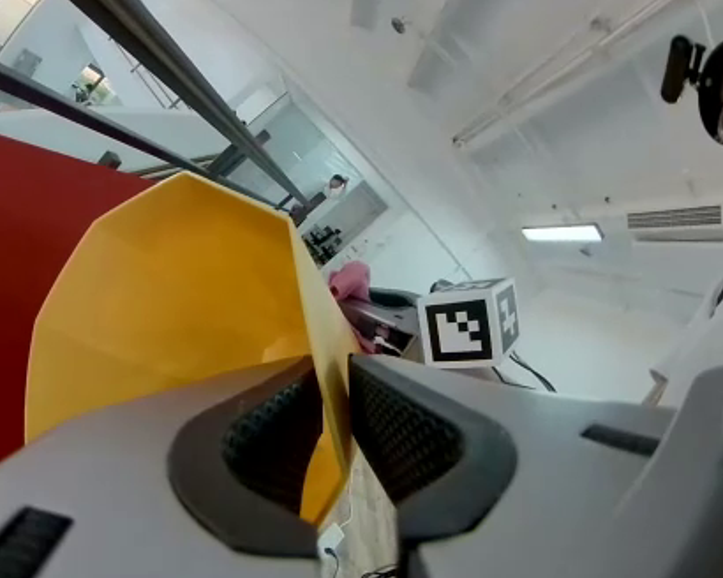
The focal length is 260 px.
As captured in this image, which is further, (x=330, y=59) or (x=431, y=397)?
(x=330, y=59)

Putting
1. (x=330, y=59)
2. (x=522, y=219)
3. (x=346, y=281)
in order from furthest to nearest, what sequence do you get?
(x=522, y=219), (x=330, y=59), (x=346, y=281)

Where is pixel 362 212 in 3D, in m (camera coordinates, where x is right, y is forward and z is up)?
(0.035, 5.452, 1.609)

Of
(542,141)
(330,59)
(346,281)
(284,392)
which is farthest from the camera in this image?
(330,59)

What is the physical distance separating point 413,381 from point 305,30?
522.4cm

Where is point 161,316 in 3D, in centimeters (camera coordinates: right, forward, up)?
(-13.4, 15.5, -2.4)

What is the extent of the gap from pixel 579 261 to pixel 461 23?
381.1cm

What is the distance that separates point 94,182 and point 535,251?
5.53 meters

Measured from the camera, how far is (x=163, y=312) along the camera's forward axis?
0.15 m

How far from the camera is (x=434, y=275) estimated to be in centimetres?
443.1

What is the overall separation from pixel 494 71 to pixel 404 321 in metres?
3.62

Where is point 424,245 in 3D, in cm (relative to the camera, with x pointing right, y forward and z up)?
(104.9, 437.6, 69.7)

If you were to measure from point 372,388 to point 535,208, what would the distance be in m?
4.83

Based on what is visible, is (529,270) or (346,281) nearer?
(346,281)

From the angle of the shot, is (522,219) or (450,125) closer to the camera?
(450,125)

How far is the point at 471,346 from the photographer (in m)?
0.22

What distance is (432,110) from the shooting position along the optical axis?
12.327 feet

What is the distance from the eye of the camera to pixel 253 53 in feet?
10.31

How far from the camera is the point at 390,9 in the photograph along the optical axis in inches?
94.14

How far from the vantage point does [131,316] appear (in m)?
0.15

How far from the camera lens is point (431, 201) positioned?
4.21 meters

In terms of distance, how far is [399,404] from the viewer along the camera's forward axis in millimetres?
91

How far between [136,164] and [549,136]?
4730 mm
